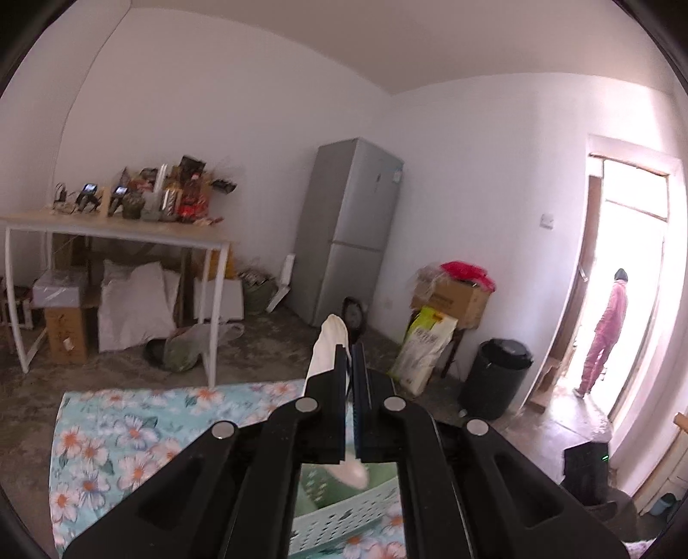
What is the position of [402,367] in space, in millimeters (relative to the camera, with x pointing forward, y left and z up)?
(1607, -373, -491)

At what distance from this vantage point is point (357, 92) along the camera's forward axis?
7.653 feet

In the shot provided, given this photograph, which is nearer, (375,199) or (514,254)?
(514,254)

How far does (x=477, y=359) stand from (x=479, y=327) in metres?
0.403

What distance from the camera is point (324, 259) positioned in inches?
84.28

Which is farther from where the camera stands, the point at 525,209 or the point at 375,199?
the point at 375,199

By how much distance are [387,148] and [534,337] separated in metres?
2.273

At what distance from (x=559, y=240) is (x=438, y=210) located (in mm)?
1043

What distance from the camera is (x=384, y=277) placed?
2488 mm

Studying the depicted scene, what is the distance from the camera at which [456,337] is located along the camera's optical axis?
1.780 meters

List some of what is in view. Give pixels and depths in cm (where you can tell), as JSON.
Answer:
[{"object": "floral cloth", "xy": [129, 430]}, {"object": "ladle", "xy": [329, 344]}, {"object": "person", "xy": [603, 331]}, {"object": "fridge", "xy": [348, 227], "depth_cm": 212.0}, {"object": "green basket", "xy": [344, 511], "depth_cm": 18.3}, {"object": "cluttered table", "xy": [116, 227]}]

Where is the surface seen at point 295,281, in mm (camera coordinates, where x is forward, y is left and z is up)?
(2426, 451, 81)

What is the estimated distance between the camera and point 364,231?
222.9 cm

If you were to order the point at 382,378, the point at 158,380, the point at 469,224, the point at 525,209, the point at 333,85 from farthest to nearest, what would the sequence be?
the point at 333,85, the point at 469,224, the point at 525,209, the point at 158,380, the point at 382,378

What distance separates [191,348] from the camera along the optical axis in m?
1.153

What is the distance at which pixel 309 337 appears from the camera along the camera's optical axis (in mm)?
2028

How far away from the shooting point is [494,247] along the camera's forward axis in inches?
65.96

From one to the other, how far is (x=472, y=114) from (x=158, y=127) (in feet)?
8.716
